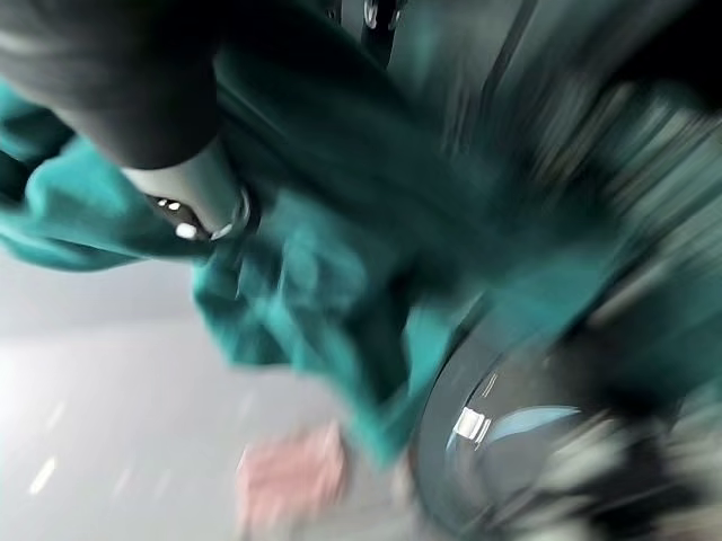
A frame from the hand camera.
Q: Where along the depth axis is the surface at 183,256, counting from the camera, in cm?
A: roughly 7.7 cm
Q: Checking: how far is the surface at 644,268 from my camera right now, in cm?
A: roughly 11.8 cm
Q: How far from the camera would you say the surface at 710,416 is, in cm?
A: roughly 11.7 cm
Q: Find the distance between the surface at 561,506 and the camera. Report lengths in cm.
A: roughly 15.1 cm
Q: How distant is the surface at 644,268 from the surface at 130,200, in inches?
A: roughly 5.9 in
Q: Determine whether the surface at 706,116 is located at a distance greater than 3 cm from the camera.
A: yep
